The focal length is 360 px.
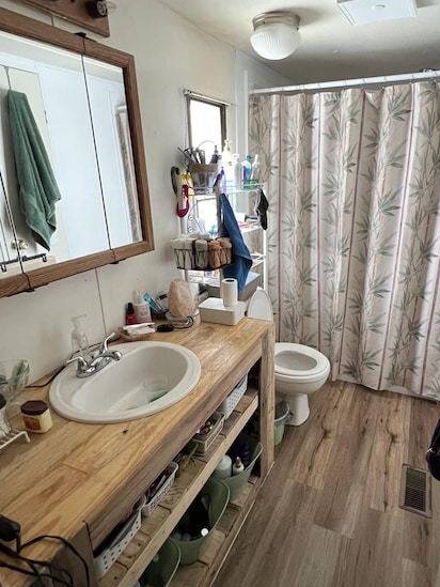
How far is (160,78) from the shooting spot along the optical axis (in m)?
1.62

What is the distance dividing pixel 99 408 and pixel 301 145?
191 centimetres

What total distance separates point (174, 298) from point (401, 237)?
142 centimetres

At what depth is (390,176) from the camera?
2.03 metres

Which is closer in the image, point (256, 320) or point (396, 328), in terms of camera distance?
point (256, 320)

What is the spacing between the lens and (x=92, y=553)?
0.81 metres

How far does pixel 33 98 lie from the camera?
46.4 inches

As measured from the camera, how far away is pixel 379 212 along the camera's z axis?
2.10m

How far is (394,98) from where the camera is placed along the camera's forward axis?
1.92 m

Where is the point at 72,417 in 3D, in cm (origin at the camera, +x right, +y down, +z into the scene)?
(-41, 35, 109)

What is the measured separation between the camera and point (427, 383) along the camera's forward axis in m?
2.24

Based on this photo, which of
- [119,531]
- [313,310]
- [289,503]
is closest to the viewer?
[119,531]

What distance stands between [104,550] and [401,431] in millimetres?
1782

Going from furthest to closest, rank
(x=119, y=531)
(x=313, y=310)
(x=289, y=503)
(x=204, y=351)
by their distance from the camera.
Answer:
1. (x=313, y=310)
2. (x=289, y=503)
3. (x=204, y=351)
4. (x=119, y=531)

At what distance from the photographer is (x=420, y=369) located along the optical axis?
7.36 feet

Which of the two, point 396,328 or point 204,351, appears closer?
point 204,351

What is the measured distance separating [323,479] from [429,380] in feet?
3.34

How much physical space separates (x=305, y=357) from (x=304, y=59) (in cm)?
191

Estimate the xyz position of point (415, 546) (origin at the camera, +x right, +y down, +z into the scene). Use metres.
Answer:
(0.83, 1.06, 1.45)

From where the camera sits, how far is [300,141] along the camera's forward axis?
227cm

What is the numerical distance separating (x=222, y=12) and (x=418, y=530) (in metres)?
2.44

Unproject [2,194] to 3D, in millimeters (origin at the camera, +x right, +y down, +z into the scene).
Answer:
(-618, -288, 1127)

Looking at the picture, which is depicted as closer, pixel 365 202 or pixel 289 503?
pixel 289 503
